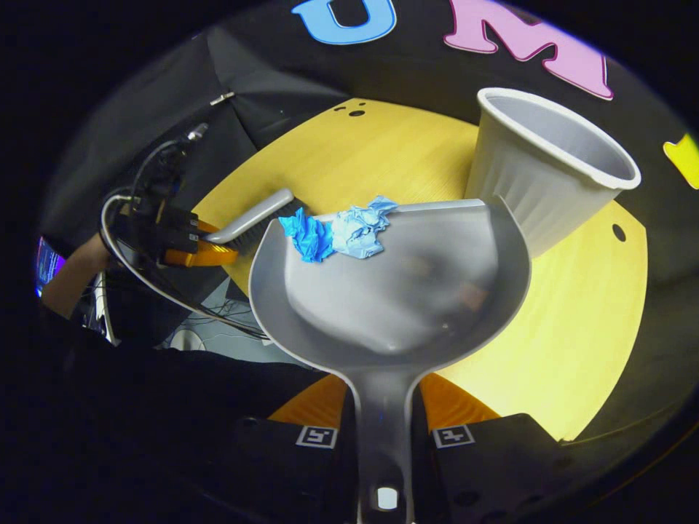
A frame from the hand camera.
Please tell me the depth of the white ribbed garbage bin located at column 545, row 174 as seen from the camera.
Close to 12.3 cm.

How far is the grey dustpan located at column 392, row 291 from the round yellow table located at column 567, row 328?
Around 26.4 cm.

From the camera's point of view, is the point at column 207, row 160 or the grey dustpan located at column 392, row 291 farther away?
The point at column 207, row 160 is deeper.

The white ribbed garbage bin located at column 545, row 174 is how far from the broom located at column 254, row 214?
They're about 30.0 cm apart.

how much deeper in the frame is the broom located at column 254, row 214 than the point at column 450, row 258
Depth difference is 10.2 cm.

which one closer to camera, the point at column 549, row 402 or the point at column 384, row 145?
The point at column 549, row 402 is closest.

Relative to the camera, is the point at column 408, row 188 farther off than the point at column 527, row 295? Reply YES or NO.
YES.

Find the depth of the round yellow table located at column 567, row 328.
Maybe 19.1 cm.

